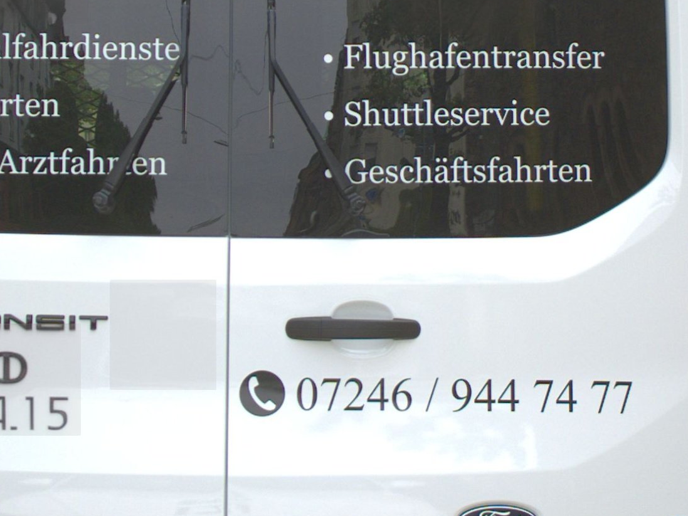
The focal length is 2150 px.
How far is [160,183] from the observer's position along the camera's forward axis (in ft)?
12.2

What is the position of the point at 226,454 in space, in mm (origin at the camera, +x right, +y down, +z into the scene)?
(-204, 338, 3719)

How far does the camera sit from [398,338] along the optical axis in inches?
148

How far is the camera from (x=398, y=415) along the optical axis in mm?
3760

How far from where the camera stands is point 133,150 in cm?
381

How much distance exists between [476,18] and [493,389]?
25.8 inches

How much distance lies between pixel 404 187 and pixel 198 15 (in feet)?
1.54

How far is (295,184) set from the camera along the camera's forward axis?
3709 millimetres

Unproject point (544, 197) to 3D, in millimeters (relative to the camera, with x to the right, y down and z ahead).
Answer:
(356, -106, 3810)

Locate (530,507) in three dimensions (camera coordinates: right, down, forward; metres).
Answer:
(0.33, 0.44, 3.79)

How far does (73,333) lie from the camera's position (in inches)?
147

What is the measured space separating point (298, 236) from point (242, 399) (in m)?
0.30

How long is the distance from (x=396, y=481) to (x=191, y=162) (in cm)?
66

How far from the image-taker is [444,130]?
387 centimetres

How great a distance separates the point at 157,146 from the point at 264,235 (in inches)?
9.7

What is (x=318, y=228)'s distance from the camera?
3.80m

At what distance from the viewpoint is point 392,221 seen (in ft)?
12.4

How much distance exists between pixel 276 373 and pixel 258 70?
533mm
